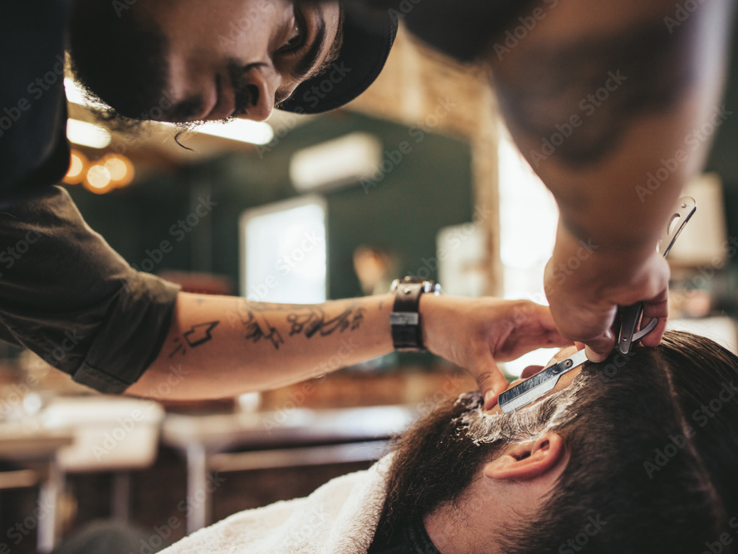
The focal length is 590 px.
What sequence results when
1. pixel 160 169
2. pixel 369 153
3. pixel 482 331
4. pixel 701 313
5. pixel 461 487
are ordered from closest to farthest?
pixel 461 487 → pixel 482 331 → pixel 701 313 → pixel 369 153 → pixel 160 169

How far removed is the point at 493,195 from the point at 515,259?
2.27 ft

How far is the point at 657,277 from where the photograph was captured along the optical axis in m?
0.61

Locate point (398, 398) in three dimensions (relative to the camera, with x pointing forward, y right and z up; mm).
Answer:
(5284, 263, -1074)

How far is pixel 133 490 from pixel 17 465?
2.13 feet

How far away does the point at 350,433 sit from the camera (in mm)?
3354

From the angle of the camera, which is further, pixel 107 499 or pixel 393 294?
pixel 107 499

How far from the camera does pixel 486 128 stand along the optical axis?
6.22m

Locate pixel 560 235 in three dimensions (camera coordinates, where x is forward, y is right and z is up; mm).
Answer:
(547, 174, 38)

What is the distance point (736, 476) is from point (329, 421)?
279 centimetres

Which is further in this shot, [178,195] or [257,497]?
[178,195]

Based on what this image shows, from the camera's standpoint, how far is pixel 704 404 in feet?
2.66

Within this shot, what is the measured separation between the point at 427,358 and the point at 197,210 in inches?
157

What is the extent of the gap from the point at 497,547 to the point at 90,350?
2.52 feet

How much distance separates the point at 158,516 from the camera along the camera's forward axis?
308 centimetres

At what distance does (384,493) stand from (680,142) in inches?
28.7

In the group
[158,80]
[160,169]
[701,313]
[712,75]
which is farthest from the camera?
[160,169]

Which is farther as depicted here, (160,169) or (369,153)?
(160,169)

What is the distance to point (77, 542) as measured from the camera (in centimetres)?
131

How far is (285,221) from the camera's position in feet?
22.1

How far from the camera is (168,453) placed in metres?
3.11

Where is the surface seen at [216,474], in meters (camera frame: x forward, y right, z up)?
(3.02, -0.78, -1.01)

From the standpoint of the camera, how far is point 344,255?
20.0 feet
